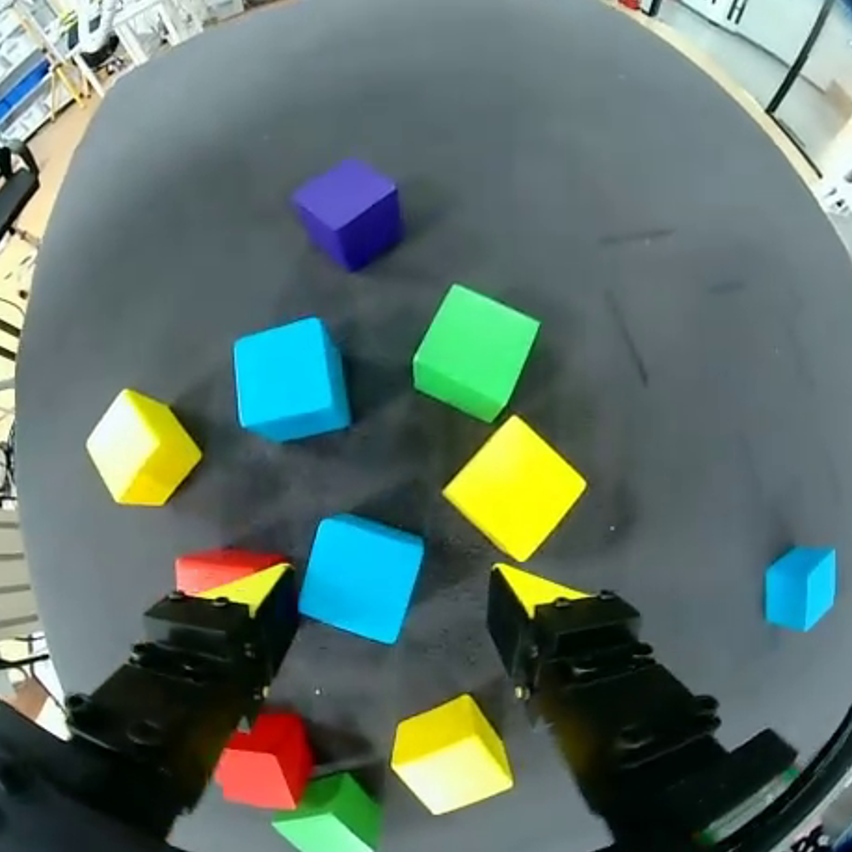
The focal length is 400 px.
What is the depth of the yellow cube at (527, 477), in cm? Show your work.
Physical span ≈ 3.0 cm
Endpoints: (480, 530), (554, 448)
Apparent span = √((554 - 480)² + (530 - 448)²) = 110 px
Depth = focal length · physical span / apparent span = 400 · 3.0 / 110 = 10.9 cm
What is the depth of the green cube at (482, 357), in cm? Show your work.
Physical span ≈ 3.0 cm
Endpoints: (427, 331), (520, 375)
Apparent span = √((520 - 427)² + (375 - 331)²) = 103 px
Depth = focal length · physical span / apparent span = 400 · 3.0 / 103 = 11.7 cm
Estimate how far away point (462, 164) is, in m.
0.161
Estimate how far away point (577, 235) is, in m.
0.149
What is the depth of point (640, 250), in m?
0.146
